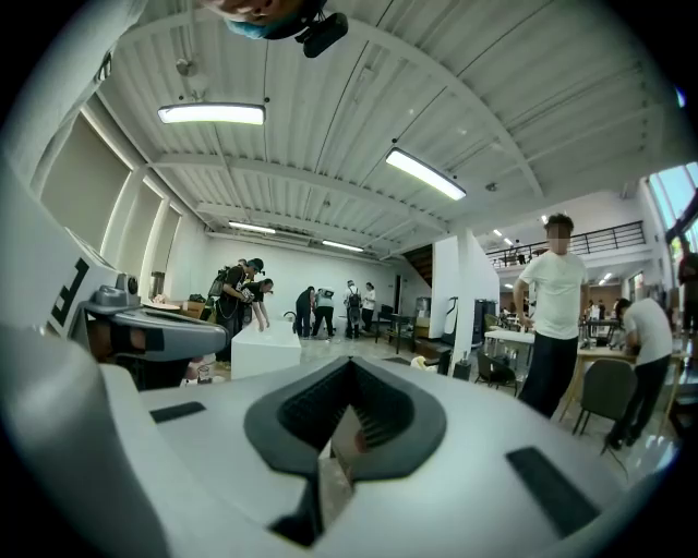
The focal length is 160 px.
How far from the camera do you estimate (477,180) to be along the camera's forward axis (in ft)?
4.922

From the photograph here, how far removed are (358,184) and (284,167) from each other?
35.40 inches

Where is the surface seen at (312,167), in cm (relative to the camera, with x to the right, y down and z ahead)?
(-43.3, -125.1, 163.5)

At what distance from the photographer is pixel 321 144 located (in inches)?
53.05

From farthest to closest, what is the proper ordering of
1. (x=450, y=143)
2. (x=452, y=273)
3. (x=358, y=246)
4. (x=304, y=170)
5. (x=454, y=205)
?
(x=358, y=246) > (x=452, y=273) > (x=454, y=205) > (x=304, y=170) > (x=450, y=143)

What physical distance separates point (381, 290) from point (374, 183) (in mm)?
2512

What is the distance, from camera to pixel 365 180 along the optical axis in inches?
69.82

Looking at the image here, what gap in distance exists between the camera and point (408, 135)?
116.4 cm

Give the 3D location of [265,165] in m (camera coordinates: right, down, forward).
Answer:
(-0.959, -1.270, 1.521)

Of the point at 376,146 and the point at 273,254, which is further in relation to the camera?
the point at 273,254

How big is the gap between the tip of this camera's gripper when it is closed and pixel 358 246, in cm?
335.4

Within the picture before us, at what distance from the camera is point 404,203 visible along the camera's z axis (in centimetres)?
211.0

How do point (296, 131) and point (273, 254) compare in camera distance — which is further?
point (273, 254)

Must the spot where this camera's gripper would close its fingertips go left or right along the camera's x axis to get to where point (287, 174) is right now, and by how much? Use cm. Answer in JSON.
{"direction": "left", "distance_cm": 70.1}

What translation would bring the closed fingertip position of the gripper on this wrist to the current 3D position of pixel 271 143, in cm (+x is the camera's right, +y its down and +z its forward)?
(-79.9, -141.4, 118.7)

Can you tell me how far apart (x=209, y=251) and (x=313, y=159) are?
3356 mm

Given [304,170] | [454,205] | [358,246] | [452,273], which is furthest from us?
[358,246]

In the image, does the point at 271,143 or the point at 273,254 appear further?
the point at 273,254

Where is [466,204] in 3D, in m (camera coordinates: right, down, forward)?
(1.629, -1.036, 1.932)

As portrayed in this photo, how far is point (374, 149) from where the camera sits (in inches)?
53.75

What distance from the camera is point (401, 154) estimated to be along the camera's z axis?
4.001 ft

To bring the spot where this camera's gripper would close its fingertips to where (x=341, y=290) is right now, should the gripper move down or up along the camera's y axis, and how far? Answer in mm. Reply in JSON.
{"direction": "down", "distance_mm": 237}

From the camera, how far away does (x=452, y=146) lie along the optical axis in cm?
118.3

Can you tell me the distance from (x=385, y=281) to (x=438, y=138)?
10.058ft

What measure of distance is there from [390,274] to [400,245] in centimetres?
88.0

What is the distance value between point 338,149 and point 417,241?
2093 mm

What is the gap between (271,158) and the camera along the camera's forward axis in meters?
1.477
